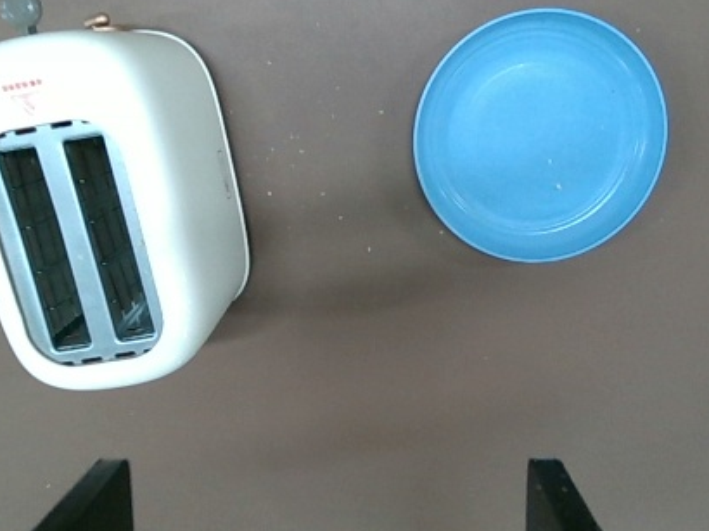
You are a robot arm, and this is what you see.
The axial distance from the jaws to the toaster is 268 mm.
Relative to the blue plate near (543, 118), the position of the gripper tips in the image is lower.
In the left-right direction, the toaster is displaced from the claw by 163 mm to the left.
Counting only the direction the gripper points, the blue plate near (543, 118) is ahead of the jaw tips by 385 mm.
